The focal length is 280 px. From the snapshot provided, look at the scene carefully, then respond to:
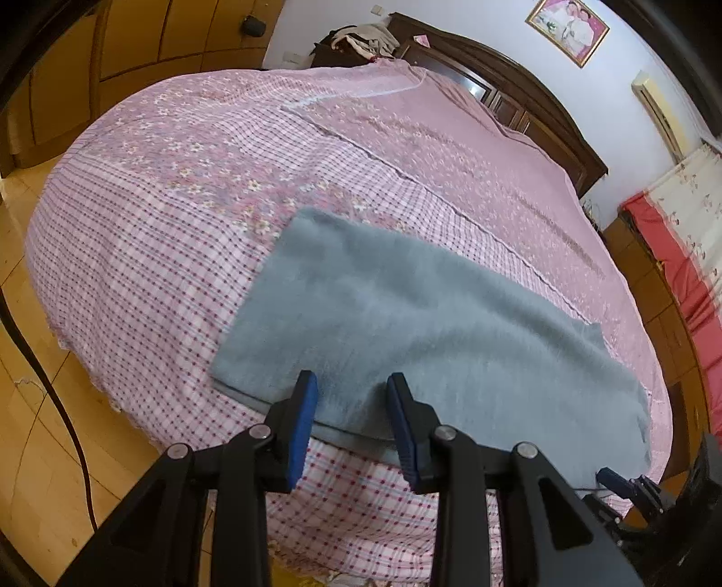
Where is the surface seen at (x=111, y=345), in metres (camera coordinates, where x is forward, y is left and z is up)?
(0.140, 0.166, -0.026)

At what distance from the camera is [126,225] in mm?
145

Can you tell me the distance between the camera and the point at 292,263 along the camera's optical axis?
167 millimetres

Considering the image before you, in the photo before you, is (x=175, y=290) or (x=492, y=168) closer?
(x=175, y=290)

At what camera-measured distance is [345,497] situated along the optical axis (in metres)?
0.106

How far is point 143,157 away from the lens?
0.155 m

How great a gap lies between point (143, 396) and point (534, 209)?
58.6 centimetres

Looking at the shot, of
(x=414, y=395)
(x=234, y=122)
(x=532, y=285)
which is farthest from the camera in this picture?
(x=532, y=285)

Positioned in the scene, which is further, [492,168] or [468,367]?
[492,168]

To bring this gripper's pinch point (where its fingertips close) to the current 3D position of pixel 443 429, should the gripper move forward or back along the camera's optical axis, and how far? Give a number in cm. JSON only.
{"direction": "back", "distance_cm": 5.4}

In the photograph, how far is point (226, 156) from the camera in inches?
7.54

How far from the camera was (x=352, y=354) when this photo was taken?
0.142m

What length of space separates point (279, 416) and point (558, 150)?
8.082ft

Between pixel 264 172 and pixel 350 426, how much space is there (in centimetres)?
19.7

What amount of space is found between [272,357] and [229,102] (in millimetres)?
303

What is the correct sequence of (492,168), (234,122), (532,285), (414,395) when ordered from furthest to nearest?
(492,168), (532,285), (234,122), (414,395)

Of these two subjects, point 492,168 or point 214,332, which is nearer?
point 214,332

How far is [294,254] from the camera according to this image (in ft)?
0.558

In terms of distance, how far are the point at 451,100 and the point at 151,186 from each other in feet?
5.276

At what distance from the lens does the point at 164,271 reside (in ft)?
0.484

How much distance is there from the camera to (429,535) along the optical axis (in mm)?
108

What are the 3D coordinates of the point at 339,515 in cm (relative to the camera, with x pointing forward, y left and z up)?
(10.3, 0.4, -9.6)

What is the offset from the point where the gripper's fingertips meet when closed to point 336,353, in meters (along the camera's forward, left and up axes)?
(0.011, 0.006, 0.012)

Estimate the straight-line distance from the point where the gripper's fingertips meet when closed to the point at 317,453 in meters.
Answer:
0.038

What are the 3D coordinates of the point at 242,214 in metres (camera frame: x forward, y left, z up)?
(0.175, 0.073, 0.065)

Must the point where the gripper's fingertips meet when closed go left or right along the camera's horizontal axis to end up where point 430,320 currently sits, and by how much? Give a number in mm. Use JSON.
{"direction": "right", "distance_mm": 49}
